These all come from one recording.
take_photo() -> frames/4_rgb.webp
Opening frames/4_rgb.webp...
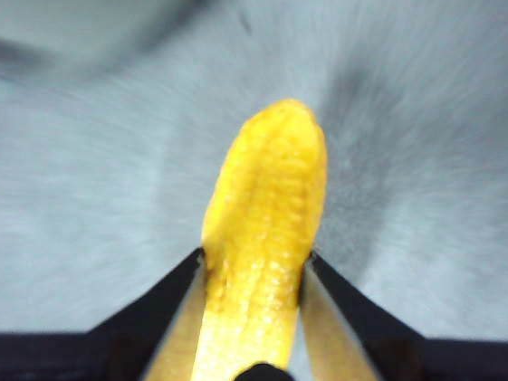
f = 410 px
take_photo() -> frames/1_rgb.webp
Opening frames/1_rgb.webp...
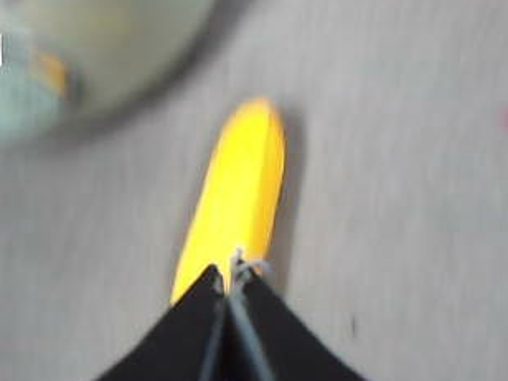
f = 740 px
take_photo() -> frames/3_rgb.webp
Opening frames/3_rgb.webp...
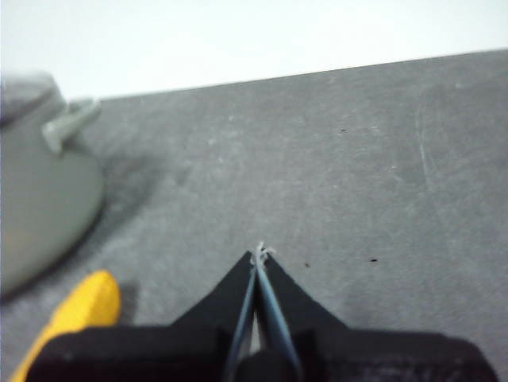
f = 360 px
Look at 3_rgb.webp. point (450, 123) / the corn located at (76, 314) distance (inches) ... 17.7
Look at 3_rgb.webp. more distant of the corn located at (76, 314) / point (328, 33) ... point (328, 33)
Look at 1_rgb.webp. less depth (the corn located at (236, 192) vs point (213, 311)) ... point (213, 311)
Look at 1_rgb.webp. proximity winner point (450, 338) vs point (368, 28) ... point (450, 338)
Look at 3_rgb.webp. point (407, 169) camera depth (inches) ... 15.0
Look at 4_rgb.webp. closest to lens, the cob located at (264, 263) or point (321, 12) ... cob located at (264, 263)
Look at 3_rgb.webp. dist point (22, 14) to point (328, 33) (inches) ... 23.6
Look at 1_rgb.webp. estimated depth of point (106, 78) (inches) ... 15.2
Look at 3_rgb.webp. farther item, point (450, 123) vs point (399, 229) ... point (450, 123)
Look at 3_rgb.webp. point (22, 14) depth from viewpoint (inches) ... 27.6
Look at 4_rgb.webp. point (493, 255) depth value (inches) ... 7.4
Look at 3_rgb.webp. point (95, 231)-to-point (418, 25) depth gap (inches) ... 11.4
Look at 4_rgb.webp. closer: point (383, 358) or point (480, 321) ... point (383, 358)
